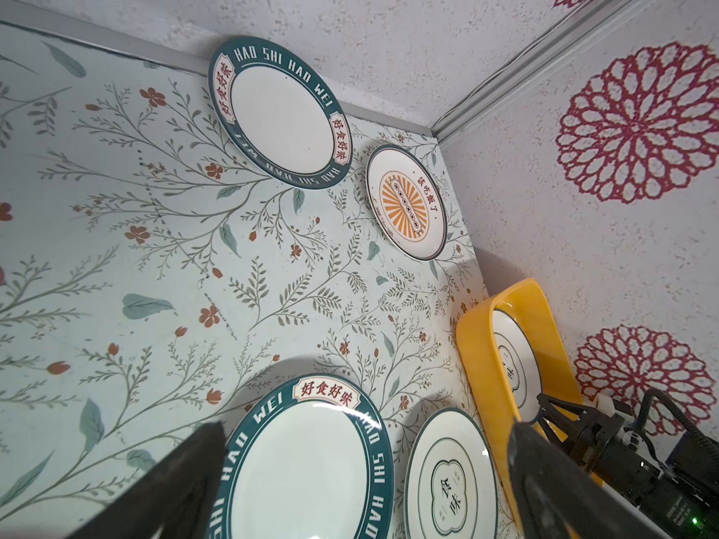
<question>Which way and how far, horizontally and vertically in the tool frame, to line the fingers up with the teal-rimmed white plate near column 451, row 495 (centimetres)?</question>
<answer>11.3 right, 32.4 down</answer>
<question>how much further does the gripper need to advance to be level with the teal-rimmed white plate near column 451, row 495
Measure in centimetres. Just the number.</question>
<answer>15.6</answer>
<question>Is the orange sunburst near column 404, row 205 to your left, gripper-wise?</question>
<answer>No.</answer>
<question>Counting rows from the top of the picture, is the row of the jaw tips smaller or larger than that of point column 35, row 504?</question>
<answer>Smaller.</answer>
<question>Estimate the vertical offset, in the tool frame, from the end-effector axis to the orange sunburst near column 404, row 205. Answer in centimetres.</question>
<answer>4.2 down</answer>
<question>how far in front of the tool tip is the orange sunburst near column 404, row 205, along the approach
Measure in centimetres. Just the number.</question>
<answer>40.3</answer>
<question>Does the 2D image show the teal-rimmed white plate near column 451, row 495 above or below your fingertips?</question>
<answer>Below.</answer>
